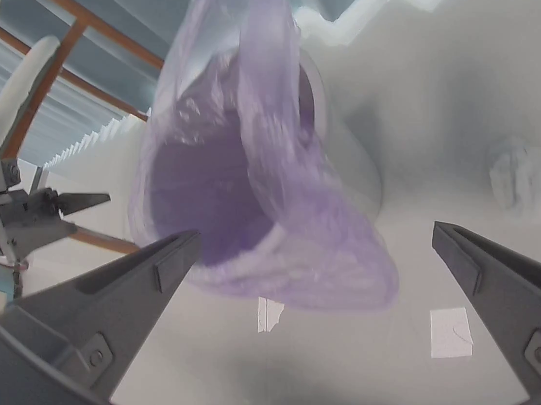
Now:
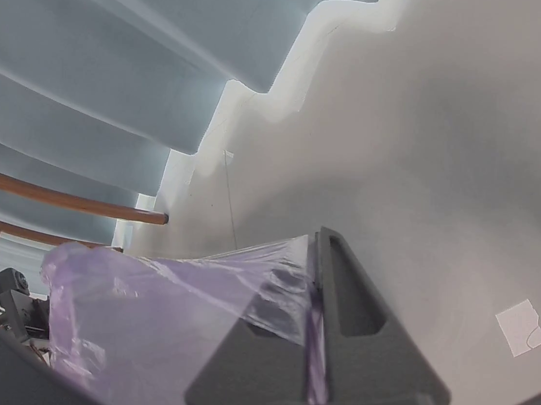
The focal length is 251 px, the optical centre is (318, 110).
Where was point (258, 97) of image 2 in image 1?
[324, 24]
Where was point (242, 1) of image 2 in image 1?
out of view
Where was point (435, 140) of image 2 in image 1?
[432, 77]
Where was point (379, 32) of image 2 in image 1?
[420, 7]
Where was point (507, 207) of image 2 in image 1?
[461, 123]
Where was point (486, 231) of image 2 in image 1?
[445, 132]
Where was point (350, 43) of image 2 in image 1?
[399, 8]
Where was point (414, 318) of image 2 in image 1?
[390, 173]
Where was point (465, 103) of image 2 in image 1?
[457, 63]
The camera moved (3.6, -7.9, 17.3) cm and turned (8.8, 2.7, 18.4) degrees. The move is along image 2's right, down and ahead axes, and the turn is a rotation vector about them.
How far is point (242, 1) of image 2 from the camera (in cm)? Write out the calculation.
Match in image 1: out of view, so can't triangulate
Depth by eye ≈ 31.9 cm
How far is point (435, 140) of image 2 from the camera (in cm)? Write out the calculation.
Match in image 1: (432, 77)
Lens distortion: too large to triangulate
Depth by eye ≈ 24.1 cm
